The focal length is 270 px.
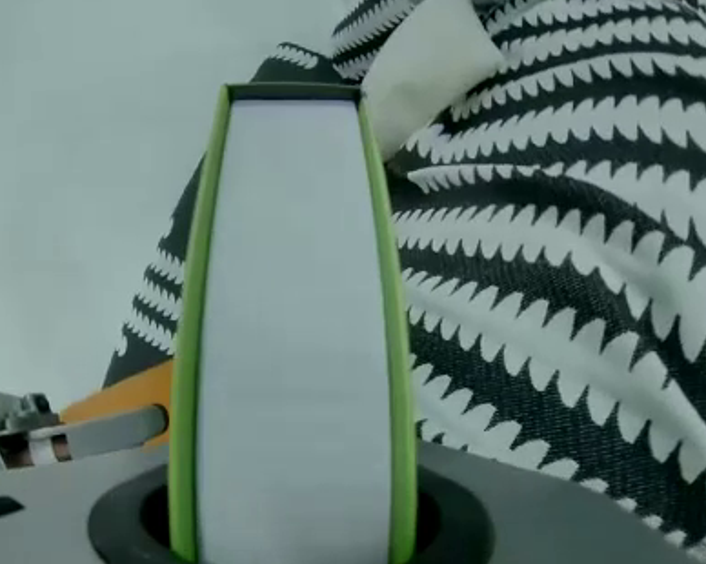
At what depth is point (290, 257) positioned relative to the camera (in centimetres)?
7.4

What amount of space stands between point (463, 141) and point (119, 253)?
63.4 cm

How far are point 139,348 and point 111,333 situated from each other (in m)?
0.106

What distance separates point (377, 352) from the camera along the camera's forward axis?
7.2cm

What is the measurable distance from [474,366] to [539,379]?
0.040 meters

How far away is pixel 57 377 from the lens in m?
0.387

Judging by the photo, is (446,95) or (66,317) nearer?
(446,95)

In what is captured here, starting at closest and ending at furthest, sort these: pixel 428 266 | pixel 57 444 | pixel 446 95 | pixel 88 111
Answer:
pixel 57 444 → pixel 428 266 → pixel 446 95 → pixel 88 111

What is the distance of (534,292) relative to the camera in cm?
15.8

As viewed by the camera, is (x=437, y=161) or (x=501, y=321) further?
(x=437, y=161)

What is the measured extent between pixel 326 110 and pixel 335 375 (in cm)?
9.2

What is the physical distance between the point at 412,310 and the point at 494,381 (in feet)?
0.296

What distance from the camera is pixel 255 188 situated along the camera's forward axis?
0.077 metres

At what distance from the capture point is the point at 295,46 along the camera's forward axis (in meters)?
0.515

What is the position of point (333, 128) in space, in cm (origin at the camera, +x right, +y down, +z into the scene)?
(-0.5, -5.5, 9.1)

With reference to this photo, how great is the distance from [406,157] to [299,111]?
24.4 cm

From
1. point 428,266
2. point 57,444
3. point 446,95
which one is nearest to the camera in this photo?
point 57,444

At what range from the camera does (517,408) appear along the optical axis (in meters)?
0.135

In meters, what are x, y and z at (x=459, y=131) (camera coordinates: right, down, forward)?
(0.123, -0.165, 0.288)

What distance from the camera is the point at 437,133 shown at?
0.294 m

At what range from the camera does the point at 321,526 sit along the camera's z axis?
54 millimetres

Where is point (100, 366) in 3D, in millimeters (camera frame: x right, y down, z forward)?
(-556, 194, 439)

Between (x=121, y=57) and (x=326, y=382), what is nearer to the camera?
(x=326, y=382)
